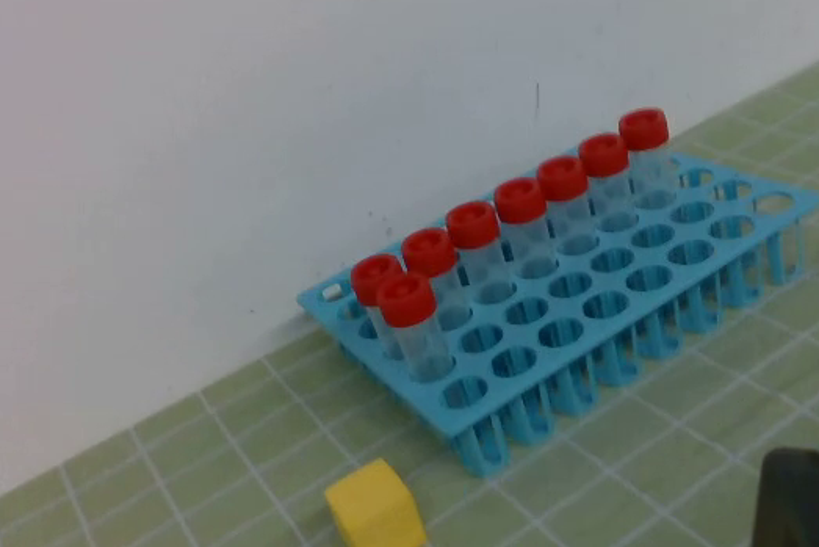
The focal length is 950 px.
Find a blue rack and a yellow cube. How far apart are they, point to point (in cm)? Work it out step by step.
Blue rack: at (534, 355), depth ≈ 53.6 cm
Yellow cube: at (371, 503), depth ≈ 48.6 cm
Offset across the image ≈ 11.2 cm
Depth offset = 53.6 - 48.6 = 5.0 cm
Distance = √(offset across the image² + depth offset²) = √(11.2² + 5.0²) = 12.3 cm
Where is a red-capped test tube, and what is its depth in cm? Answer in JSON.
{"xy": [426, 249], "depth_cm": 54.1}
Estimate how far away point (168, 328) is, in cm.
65.2
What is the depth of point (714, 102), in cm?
82.0
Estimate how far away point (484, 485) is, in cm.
52.8
